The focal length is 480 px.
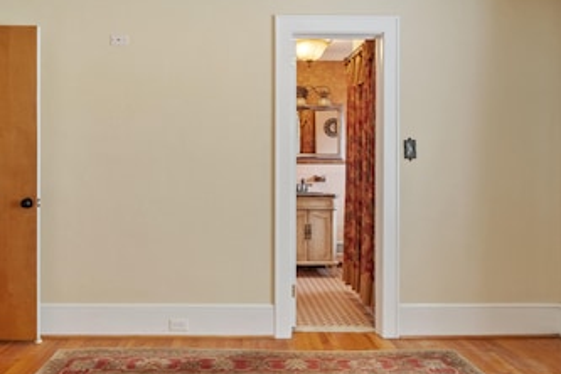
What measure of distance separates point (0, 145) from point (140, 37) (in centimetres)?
120

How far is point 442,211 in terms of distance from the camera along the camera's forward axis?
11.6 feet

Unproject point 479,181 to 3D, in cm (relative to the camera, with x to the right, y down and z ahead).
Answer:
(140, -5, 354)

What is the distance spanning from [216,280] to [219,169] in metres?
0.79

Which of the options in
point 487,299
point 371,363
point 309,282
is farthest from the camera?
point 309,282

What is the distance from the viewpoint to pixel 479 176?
3.54 m

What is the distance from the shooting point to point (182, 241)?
336 centimetres

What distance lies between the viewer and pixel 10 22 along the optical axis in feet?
10.5

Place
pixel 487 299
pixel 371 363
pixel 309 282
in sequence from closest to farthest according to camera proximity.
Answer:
pixel 371 363 < pixel 487 299 < pixel 309 282

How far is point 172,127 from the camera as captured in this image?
130 inches

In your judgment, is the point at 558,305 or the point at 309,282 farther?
the point at 309,282

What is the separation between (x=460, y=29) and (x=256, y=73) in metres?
1.49

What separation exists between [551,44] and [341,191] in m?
3.05

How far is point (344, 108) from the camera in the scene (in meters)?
6.06

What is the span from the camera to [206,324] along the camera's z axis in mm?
3388

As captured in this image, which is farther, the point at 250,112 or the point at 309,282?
the point at 309,282

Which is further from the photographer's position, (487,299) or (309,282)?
(309,282)

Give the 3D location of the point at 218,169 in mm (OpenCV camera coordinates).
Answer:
(-455, -133, 3350)

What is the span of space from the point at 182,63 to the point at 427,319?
2.51 m

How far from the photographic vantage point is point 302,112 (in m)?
6.02

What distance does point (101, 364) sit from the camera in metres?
2.84

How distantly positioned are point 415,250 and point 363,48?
1802 millimetres

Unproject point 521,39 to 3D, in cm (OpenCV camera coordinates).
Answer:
(170, -106, 350)
